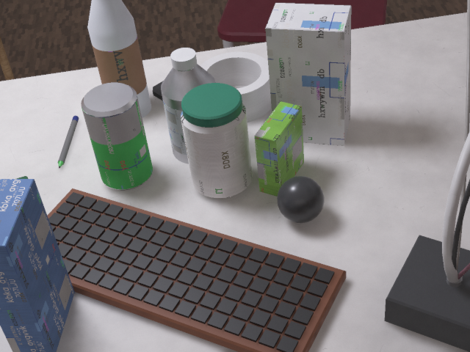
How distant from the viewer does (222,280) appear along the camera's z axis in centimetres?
81.1

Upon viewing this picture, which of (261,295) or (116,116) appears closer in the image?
(261,295)

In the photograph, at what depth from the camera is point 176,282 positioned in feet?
2.663

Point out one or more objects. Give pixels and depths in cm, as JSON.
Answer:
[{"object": "can", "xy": [117, 135], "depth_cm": 89.4}, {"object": "ball", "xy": [300, 199], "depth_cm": 84.8}]

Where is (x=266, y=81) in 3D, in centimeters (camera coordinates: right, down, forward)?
(4.2, -12.5, 101.9)

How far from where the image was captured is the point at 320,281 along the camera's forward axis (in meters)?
0.797

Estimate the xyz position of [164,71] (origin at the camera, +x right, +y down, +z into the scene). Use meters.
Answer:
(-0.105, -0.156, 1.148)

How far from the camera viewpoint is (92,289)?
81.9cm

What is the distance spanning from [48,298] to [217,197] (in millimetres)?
248

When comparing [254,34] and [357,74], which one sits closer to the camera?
[357,74]

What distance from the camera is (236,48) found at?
117.6 cm

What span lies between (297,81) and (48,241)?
1.178ft

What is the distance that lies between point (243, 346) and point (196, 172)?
0.240 m

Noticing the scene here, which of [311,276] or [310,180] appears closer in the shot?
[311,276]

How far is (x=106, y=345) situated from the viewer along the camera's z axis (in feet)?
2.557

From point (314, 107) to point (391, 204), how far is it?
156 millimetres

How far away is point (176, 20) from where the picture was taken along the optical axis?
3.012 m

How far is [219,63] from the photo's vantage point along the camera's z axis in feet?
3.512
